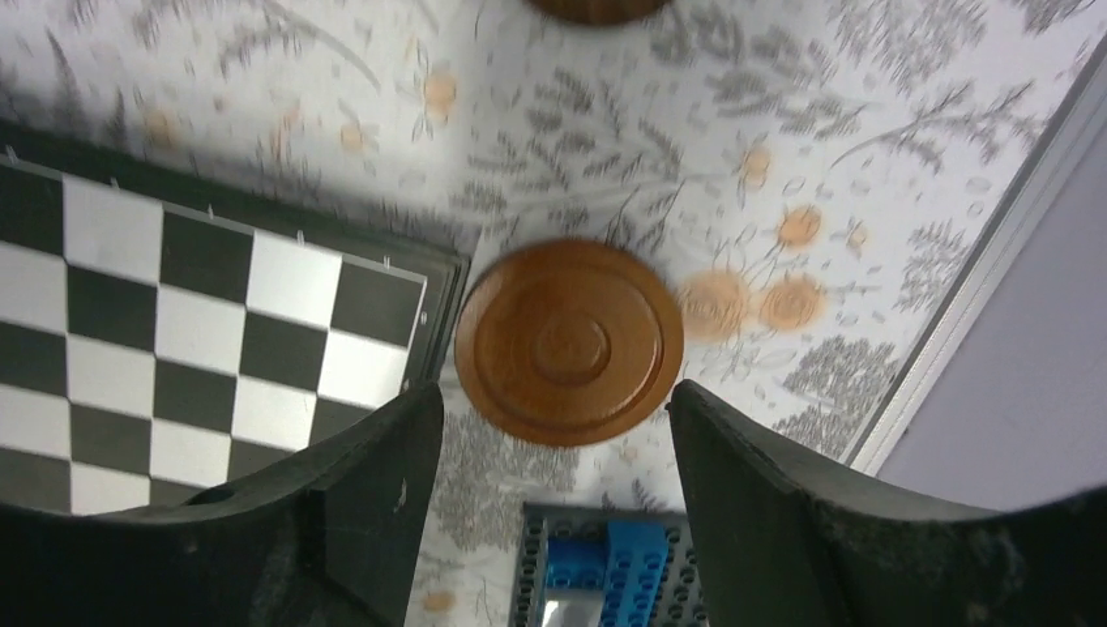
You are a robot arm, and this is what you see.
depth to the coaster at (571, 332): 0.270 m
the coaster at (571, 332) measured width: 0.108 m
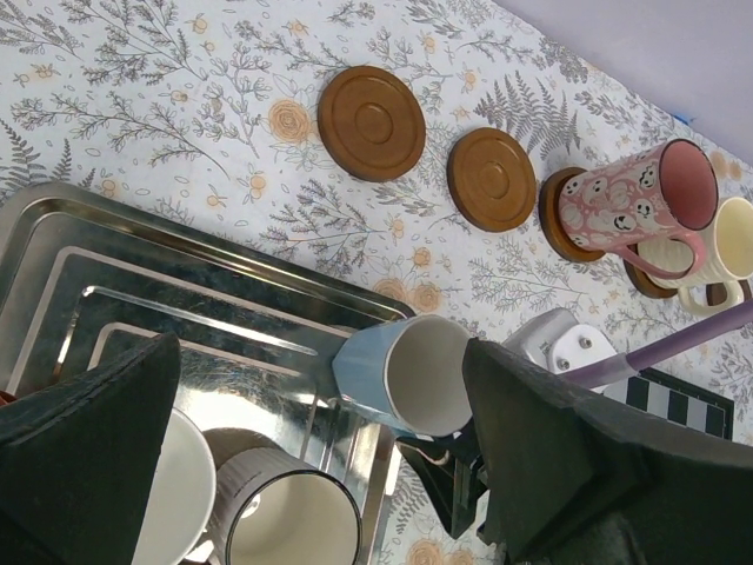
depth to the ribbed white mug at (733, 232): 0.572 m
